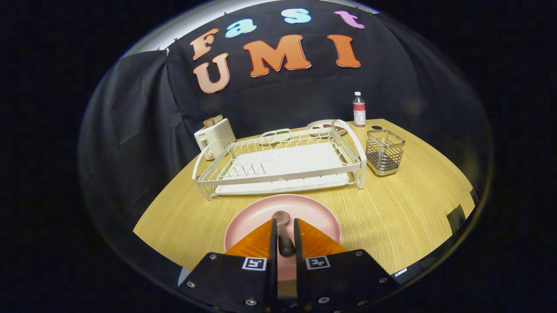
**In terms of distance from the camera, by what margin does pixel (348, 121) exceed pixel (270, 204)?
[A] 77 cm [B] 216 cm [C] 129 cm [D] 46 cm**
D

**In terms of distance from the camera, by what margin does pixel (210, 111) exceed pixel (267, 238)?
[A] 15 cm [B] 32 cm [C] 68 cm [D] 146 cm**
C

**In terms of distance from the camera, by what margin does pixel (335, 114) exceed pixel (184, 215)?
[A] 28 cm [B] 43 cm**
B

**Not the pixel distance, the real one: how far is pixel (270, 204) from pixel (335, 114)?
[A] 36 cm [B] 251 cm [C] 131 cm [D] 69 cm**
D

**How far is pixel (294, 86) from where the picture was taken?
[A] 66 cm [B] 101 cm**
A

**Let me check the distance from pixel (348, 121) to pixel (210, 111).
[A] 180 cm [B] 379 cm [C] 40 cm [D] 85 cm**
D

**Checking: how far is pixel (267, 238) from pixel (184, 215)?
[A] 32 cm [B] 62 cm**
A

